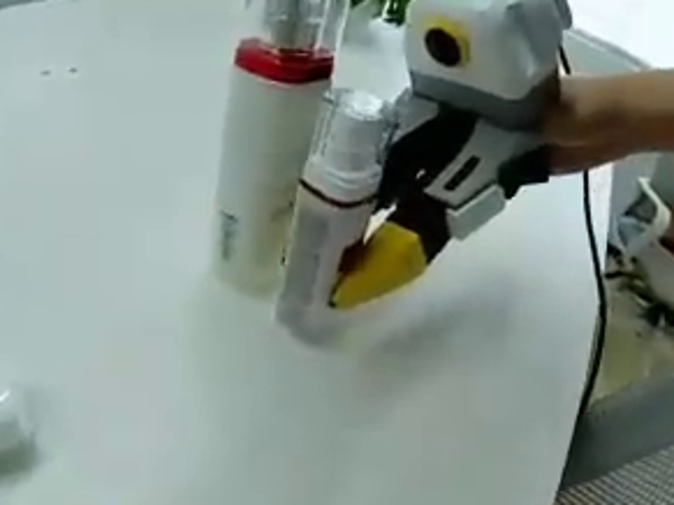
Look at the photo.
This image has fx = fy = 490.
Which one is more distant from the lens: the spot at x=93, y=443 or the spot at x=47, y=70?
The spot at x=47, y=70 lies farther out.
Estimate the distance from the camera to the spot at x=86, y=100.
About 44 centimeters.
Where along the depth axis is the spot at x=473, y=137, counting from the camera?
The depth is 25 centimeters.
Identify whichever of the spot at x=557, y=418 and the spot at x=325, y=462 lies farther from the camera.
The spot at x=557, y=418, I'd say.
At what distance from the camera does the spot at x=89, y=235 appear?
28 centimeters, roughly.
In the actual world, the spot at x=86, y=100 is how far from the spot at x=47, y=70?
They're about 13 centimeters apart.
